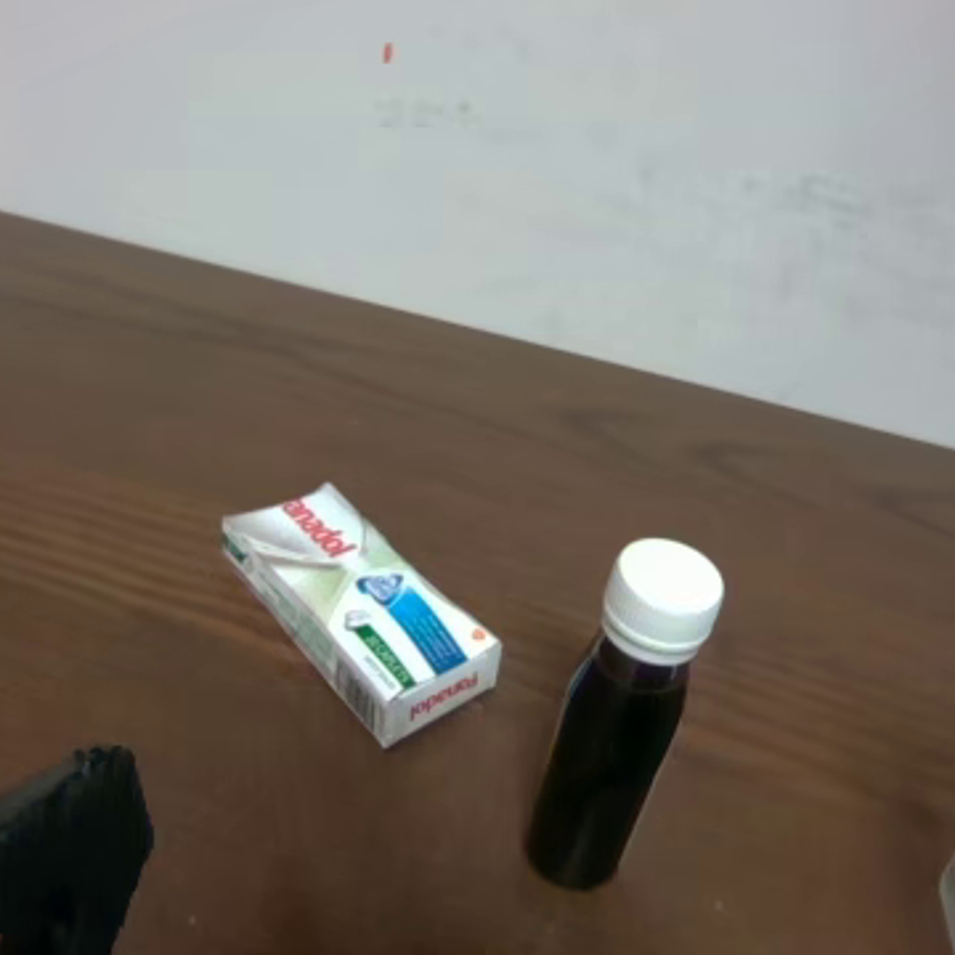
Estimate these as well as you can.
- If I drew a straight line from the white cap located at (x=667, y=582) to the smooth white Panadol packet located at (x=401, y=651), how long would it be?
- 112 mm
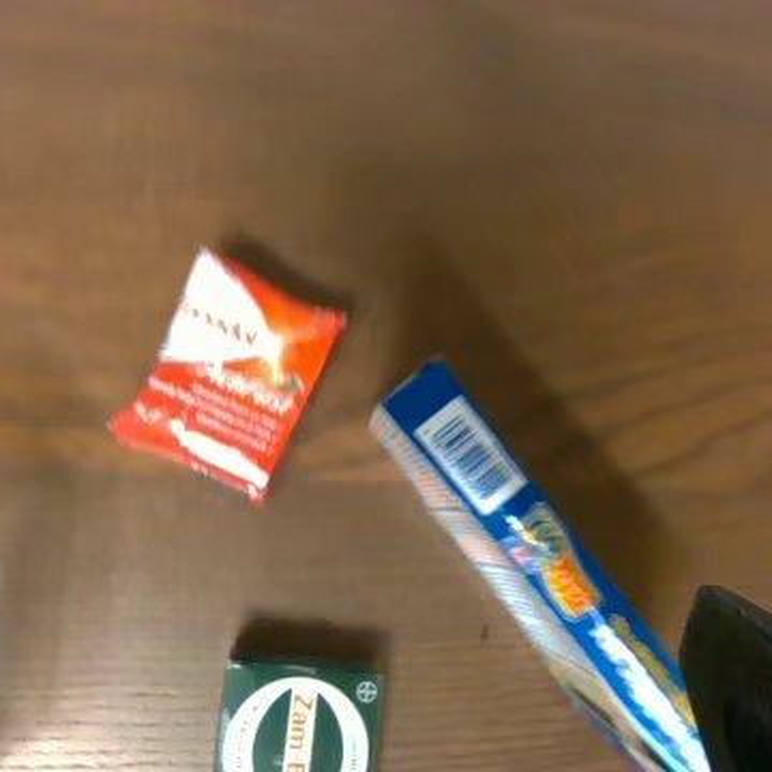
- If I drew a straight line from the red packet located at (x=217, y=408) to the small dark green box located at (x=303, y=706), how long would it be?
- 122 mm
